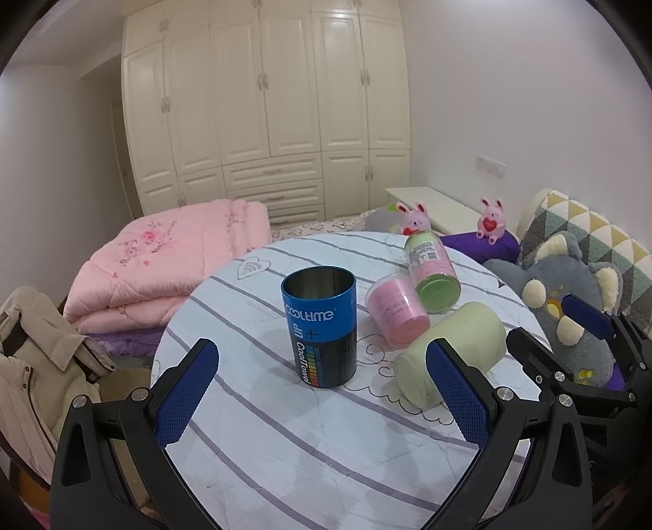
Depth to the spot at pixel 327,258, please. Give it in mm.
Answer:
452 millimeters
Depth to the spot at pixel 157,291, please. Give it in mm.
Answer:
720 millimeters
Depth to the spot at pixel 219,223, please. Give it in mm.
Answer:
1143 millimeters
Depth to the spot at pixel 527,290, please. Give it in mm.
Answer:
577 millimeters
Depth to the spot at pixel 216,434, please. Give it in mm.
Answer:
185 millimeters
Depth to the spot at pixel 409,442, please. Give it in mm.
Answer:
173 millimeters
